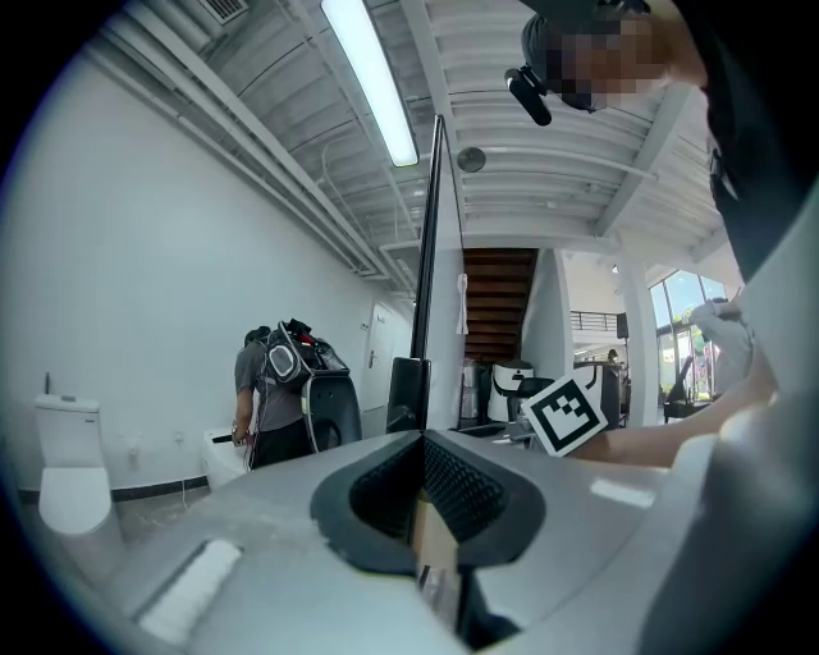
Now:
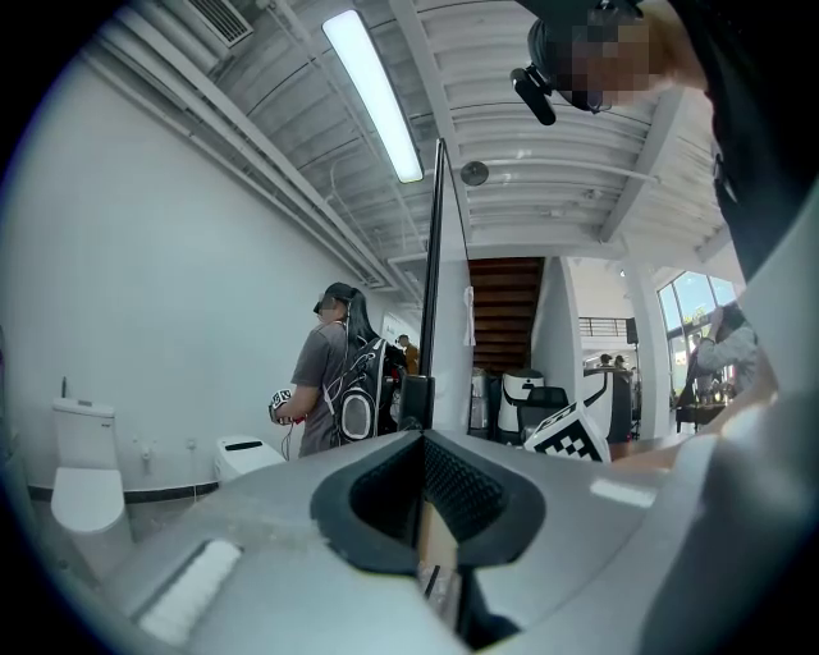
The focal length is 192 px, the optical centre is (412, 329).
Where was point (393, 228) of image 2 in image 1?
[385, 214]
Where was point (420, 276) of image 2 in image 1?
[412, 265]
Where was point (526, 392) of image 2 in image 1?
[516, 382]
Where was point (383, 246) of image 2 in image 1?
[375, 233]
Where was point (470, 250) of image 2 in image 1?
[464, 239]
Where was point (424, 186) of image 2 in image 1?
[418, 171]
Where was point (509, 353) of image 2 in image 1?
[500, 344]
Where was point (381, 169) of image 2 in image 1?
[376, 153]
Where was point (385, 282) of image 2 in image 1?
[376, 269]
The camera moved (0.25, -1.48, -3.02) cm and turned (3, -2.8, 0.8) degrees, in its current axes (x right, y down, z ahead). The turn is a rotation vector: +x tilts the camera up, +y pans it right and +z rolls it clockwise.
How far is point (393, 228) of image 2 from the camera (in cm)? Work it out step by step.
In image 1: (385, 214)
Lens distortion: too large to triangulate
Depth by eye ≈ 228.4 cm
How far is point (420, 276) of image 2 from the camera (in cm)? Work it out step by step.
In image 1: (412, 265)
Lens distortion: small
Corrected for the turn = (412, 265) rotated by (-3, 2.8, -0.8) degrees = (421, 276)
Parallax in x = 421 - 420 = 1 px, too small to triangulate
Depth by eye ≈ 295.0 cm
